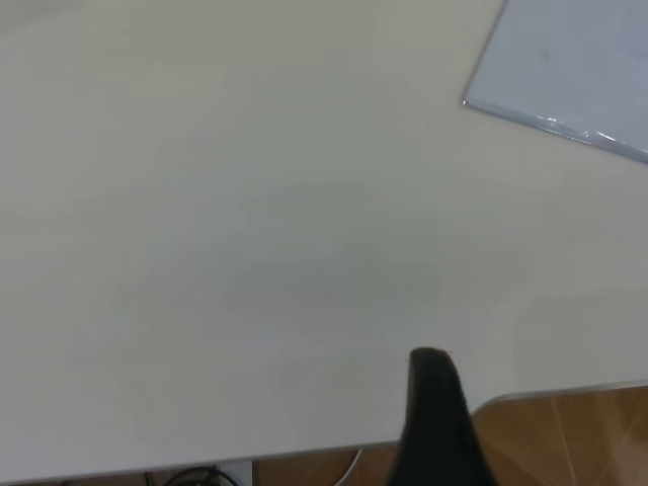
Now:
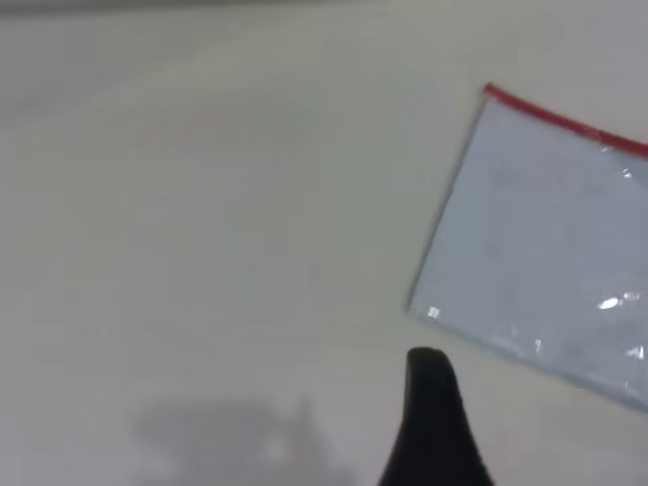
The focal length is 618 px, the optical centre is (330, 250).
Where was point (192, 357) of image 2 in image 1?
[264, 131]
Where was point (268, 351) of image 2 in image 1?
[331, 127]
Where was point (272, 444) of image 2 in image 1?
[335, 196]
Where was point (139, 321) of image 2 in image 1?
[219, 104]
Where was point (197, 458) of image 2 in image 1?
[268, 204]
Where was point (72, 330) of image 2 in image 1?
[164, 110]
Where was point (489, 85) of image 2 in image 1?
out of view
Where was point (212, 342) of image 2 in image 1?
[281, 120]
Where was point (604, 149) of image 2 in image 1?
out of view
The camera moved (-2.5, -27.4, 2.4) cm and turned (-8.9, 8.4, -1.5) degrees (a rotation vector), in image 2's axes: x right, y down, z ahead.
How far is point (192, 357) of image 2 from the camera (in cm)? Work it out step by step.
Same point in image 1: (264, 131)
Lens distortion: small
Corrected for the turn = (264, 131) rotated by (8.9, -8.4, 1.5) degrees = (170, 19)
Disparity in y = 19 − 357 = -338 px
Pixels from centre = 19 − 250 = -231 px
Depth = (focal length × move down − pixels from centre × move ahead) / disparity = (618 × (-27.4) − (-231) × 2.4) / (-338) = (-16933.2 − (-554.4)) / (-338) = -16378.8 / (-338) = 48.5 cm
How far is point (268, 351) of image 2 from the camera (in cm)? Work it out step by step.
Same point in image 1: (331, 127)
Lens distortion: small
Corrected for the turn = (331, 127) rotated by (8.9, -8.4, 1.5) degrees = (242, 20)
Disparity in y = 20 − 351 = -331 px
Pixels from centre = 20 − 250 = -230 px
Depth = (focal length × move down − pixels from centre × move ahead) / disparity = (618 × (-27.4) − (-230) × 2.4) / (-331) = (-16933.2 − (-552)) / (-331) = -16381.2 / (-331) = 49.5 cm
